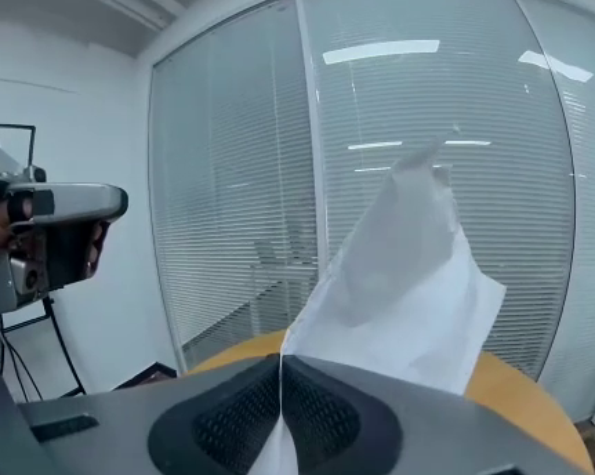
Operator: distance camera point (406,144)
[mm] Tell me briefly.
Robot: Along the camera's viewing axis, point (406,144) is 726 mm out.
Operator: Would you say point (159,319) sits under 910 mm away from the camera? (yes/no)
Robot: no
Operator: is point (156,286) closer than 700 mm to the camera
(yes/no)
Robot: no
